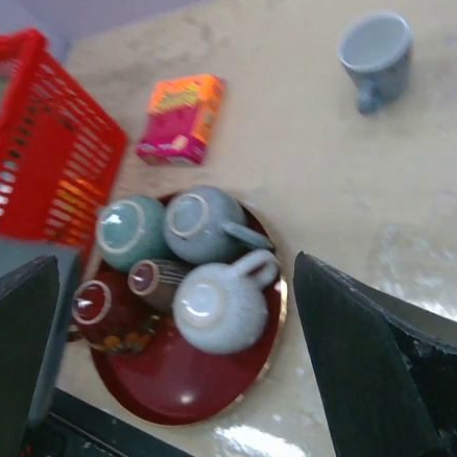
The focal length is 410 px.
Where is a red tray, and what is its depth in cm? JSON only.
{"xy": [173, 384], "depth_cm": 50.8}
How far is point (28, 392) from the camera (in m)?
0.120
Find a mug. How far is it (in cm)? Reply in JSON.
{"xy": [375, 47], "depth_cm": 44.4}
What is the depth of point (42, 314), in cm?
13.2
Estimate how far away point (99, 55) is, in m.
0.879
